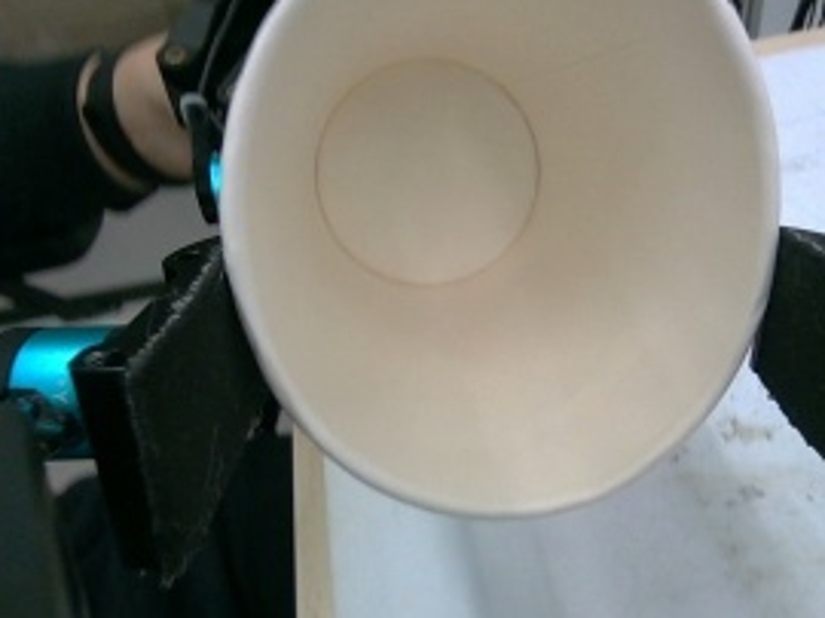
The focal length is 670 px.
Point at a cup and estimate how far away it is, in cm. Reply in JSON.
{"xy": [487, 215], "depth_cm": 14.6}
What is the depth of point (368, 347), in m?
0.117
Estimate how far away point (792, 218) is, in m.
0.396
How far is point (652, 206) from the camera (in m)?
0.116
